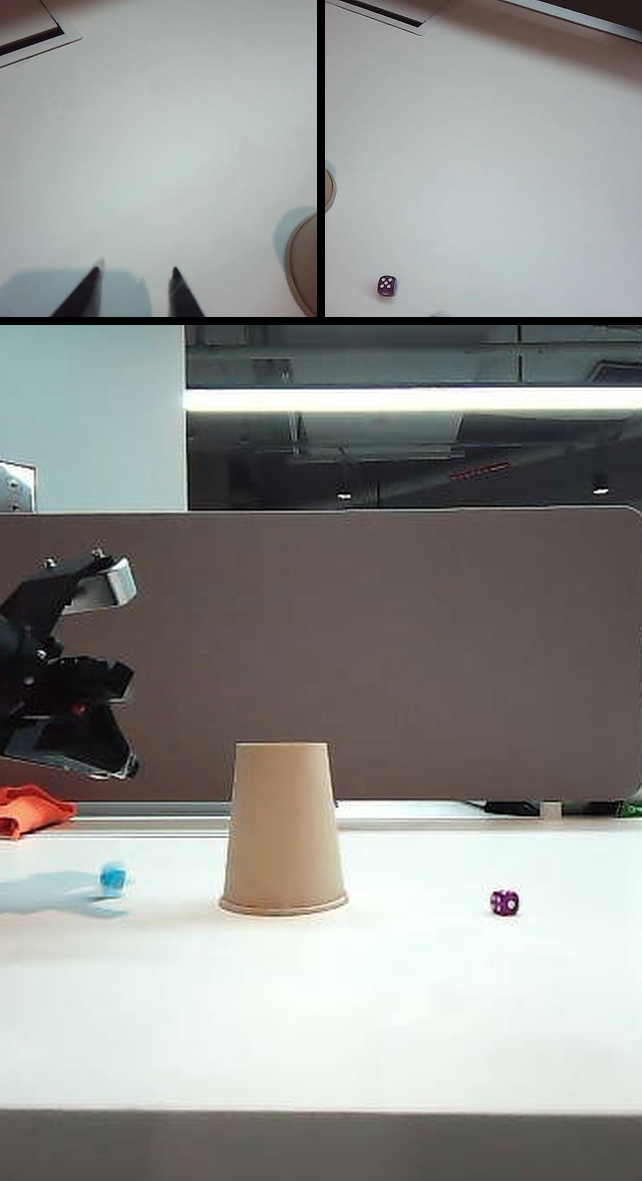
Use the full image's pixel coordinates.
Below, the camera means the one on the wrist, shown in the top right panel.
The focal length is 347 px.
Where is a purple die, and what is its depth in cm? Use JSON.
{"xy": [386, 285], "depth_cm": 25.9}
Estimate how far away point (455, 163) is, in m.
0.349
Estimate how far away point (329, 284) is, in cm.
26.9
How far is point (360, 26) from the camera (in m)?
0.486
